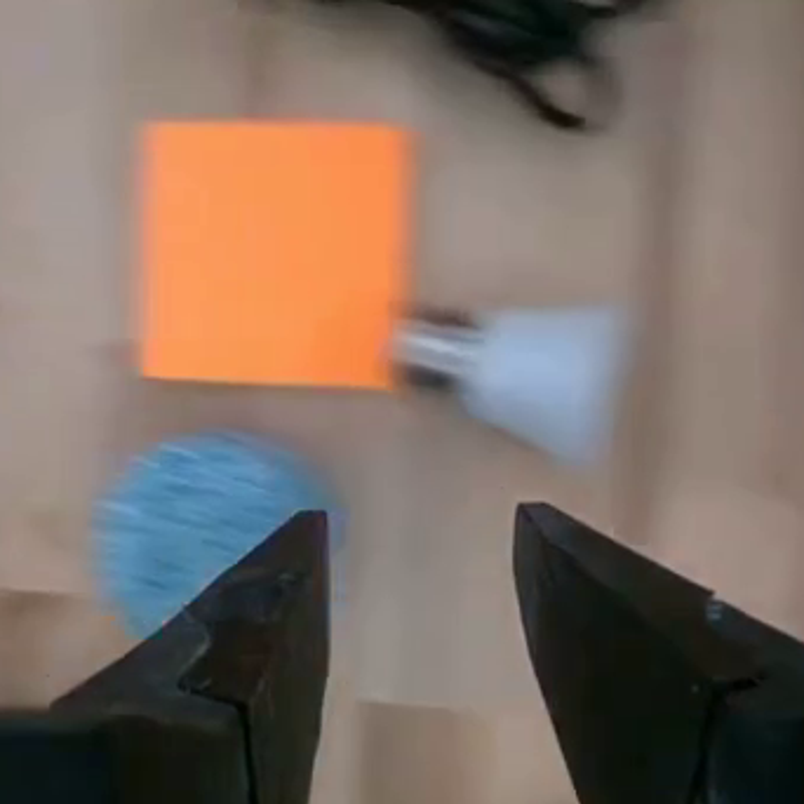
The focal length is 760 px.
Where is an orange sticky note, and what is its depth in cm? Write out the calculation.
Pixel: (276, 252)
Edge pixels: (138, 250), (410, 256)
Apparent span = √((410 - 138)² + (256 - 250)²) = 272 px
Real span ≈ 8.3 cm
Distance from the camera = focal length × real span / apparent span = 760 × 8.3 / 272 = 23.2 cm
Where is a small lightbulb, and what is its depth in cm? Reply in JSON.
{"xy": [539, 379], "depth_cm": 18.6}
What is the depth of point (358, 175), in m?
0.216
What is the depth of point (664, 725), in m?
0.063
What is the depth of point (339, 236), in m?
0.219
